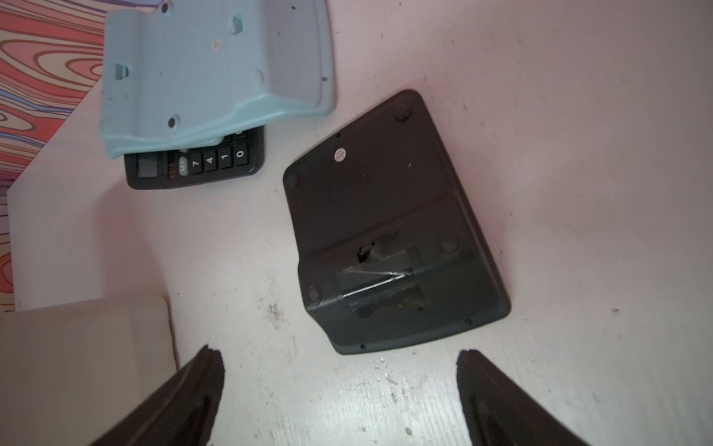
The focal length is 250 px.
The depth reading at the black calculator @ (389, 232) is 14.7 cm.
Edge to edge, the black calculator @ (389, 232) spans 11.5 cm.
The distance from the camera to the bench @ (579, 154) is 13.3 cm.
